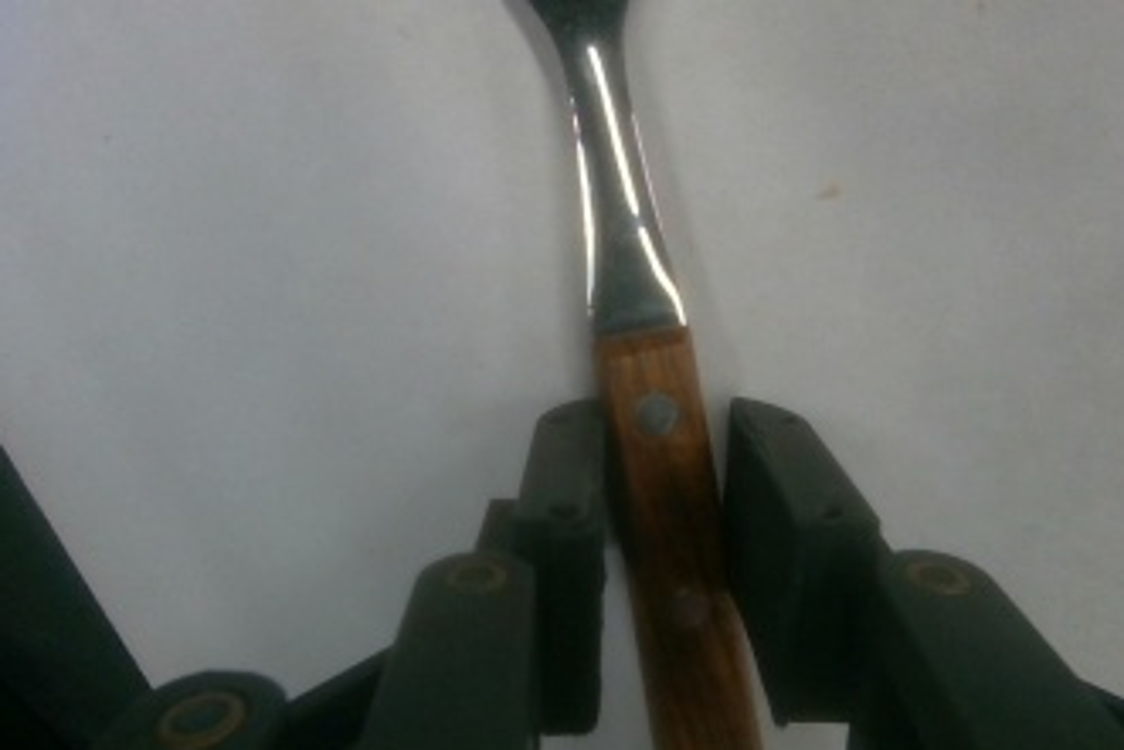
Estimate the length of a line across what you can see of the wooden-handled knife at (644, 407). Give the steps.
Actual span ≈ 1.1 cm
Opposite edges: (611, 413), (701, 398)
Span in pixels = √((701 − 611)² + (413 − 398)²) = 91 px
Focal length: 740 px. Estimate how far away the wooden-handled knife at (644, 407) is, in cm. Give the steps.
Depth = focal length × actual span ÷ span in pixels = 740 × 1.1 ÷ 91 = 8.9 cm
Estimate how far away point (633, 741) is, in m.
0.118
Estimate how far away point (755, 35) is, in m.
0.104
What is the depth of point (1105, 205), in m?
0.107
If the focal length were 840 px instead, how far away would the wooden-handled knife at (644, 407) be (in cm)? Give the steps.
Depth = focal length × actual span ÷ span in pixels = 840 × 1.1 ÷ 91 = 10.2 cm
